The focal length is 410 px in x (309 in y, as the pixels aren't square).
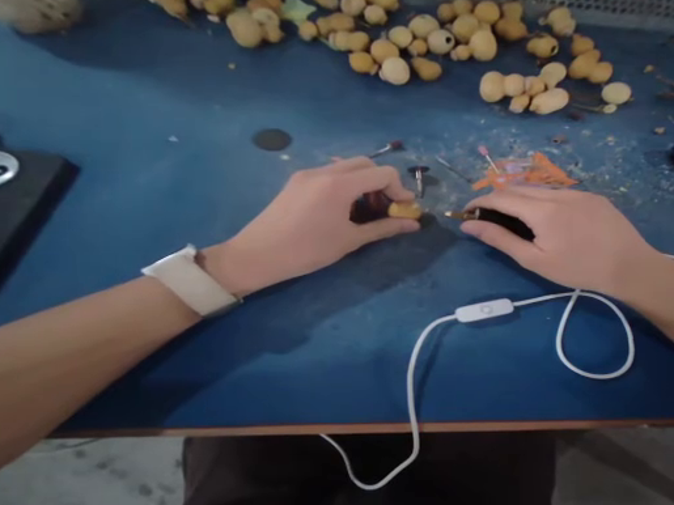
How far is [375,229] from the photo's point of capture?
308 mm

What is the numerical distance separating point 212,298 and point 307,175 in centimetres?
11.9

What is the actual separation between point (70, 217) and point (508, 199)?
33.3 cm

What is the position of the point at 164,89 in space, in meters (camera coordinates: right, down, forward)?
(-0.150, -0.197, 0.430)

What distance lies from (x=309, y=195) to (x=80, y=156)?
8.93 inches

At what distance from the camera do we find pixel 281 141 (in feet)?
1.278

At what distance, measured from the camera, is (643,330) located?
0.269m

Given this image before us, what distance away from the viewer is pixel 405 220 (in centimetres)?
31.3

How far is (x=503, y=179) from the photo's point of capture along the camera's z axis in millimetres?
352

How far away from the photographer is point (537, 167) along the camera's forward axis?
0.354 metres

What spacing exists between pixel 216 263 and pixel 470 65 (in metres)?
0.383

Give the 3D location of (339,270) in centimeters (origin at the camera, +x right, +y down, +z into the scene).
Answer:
(0.4, 1.9, 31.7)

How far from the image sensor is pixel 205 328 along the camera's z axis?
1.018 ft

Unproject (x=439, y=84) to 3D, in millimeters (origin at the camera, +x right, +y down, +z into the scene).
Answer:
(107, -228, 418)

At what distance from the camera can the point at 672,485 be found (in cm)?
84.6

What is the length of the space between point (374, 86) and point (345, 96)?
34 mm

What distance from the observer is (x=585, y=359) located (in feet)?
0.866

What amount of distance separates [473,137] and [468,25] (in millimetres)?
173
